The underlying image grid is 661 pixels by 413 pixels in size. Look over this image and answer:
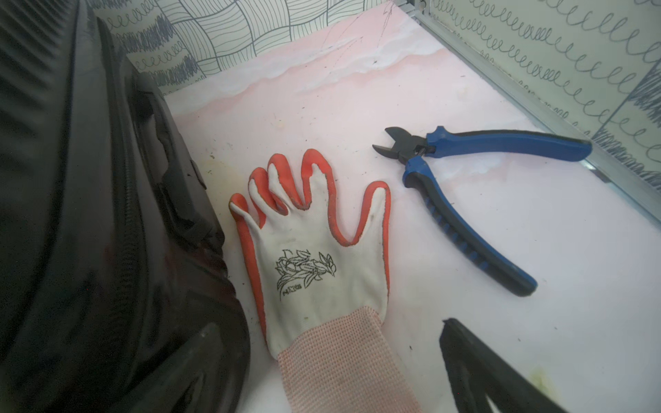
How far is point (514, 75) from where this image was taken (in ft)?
0.962

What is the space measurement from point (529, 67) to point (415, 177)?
0.230 m

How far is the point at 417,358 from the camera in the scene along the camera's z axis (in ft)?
0.452

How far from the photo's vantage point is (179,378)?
0.238 feet

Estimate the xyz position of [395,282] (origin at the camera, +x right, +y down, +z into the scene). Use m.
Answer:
(0.048, 0.051, 0.162)

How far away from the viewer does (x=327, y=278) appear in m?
0.167

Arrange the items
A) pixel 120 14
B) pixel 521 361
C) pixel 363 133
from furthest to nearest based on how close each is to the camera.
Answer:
pixel 120 14 > pixel 363 133 > pixel 521 361

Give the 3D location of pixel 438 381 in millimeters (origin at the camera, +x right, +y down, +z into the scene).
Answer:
(63, 94, 130)

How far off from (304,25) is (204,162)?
289 millimetres

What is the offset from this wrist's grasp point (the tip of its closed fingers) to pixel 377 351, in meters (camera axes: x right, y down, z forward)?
(0.028, 0.027, 0.036)

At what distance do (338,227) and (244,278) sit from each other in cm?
8.6

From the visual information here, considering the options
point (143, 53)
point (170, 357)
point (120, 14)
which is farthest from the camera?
point (143, 53)

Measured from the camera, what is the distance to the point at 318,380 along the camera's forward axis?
0.439 feet

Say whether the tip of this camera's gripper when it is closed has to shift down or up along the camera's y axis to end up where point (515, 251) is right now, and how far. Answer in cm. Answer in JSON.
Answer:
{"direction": "up", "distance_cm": 2.1}

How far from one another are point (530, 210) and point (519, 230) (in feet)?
0.059

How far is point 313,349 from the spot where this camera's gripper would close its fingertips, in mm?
57

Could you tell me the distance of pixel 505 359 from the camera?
12.9cm

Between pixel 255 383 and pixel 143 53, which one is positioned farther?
pixel 143 53

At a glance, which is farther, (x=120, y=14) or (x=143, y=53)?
(x=143, y=53)

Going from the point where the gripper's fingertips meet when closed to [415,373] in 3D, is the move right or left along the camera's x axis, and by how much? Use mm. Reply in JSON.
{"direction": "right", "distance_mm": 51}

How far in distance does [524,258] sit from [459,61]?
0.214m

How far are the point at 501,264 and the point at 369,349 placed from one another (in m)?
0.094

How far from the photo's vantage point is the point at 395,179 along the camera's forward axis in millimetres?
202

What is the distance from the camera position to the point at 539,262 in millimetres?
148

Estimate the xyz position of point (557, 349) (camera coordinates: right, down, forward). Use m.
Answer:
(0.126, 0.074, 0.126)

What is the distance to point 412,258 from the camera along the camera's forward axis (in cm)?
16.7
